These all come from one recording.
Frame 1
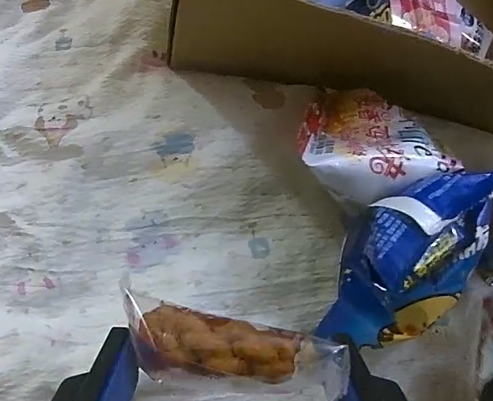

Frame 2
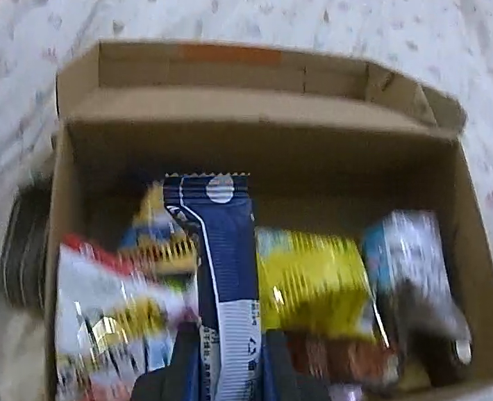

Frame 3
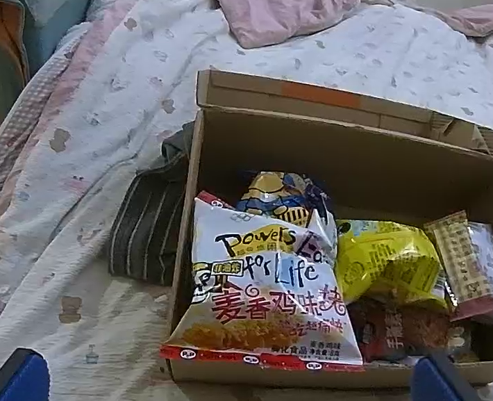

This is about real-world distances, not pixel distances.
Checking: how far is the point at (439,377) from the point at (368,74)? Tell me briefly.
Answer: About 0.715 metres.
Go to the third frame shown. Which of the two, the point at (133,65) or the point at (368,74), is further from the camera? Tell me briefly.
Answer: The point at (368,74) is further away.
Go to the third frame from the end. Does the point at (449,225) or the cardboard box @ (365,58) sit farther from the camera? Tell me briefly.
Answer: It would be the cardboard box @ (365,58).
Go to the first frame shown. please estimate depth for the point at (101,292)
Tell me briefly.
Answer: Depth: 0.180 metres.
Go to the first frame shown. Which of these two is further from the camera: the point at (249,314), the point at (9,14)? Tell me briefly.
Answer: I think the point at (9,14).
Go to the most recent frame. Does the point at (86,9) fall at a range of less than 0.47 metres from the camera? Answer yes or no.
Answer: no
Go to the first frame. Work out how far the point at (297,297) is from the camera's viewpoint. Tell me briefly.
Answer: The camera is 0.197 metres from the point at (297,297).
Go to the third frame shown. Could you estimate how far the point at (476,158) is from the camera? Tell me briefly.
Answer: Approximately 0.341 metres.
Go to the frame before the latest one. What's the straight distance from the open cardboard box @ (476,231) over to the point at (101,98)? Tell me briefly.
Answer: Estimated: 0.305 metres.
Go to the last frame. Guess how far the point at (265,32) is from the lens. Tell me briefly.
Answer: Its depth is about 0.831 metres.
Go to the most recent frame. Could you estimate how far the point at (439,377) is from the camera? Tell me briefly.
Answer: About 0.092 metres.
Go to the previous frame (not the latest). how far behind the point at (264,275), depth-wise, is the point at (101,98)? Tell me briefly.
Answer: About 0.079 metres.
